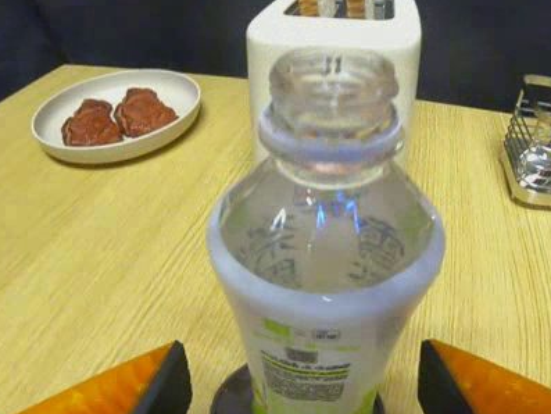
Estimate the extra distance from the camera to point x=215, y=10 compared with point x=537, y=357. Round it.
About 31 cm
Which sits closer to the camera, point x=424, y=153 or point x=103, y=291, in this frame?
Point x=103, y=291
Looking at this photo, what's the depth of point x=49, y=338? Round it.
About 25 cm
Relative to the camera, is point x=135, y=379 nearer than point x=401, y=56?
Yes
